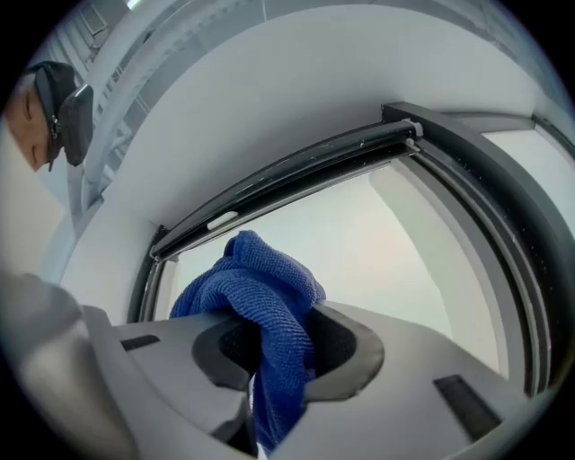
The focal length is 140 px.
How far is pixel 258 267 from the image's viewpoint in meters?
0.075

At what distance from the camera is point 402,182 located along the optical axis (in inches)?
8.89

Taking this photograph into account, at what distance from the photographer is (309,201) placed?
314 millimetres

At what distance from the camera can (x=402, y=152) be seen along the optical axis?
0.173 metres

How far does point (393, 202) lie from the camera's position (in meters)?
0.220

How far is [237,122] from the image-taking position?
0.787 ft

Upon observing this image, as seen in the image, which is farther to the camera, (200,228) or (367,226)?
(200,228)

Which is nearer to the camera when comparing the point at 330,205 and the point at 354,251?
the point at 354,251

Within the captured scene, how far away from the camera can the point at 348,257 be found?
21.4 centimetres

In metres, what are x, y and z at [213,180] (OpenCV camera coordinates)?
(-0.213, -0.139, 0.345)

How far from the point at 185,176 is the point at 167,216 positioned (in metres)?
0.231

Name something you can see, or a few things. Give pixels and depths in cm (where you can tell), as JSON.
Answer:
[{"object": "cloth", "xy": [265, 305]}, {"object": "top rail", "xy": [296, 175], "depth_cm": 22.2}]

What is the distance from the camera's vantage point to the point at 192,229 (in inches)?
11.37

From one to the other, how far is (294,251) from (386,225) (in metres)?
0.177

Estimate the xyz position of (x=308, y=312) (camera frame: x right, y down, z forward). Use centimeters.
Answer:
(1.3, 5.6, 8.2)

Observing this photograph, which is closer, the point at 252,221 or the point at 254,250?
the point at 254,250

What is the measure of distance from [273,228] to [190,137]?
29.6cm

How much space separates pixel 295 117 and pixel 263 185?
0.177 meters
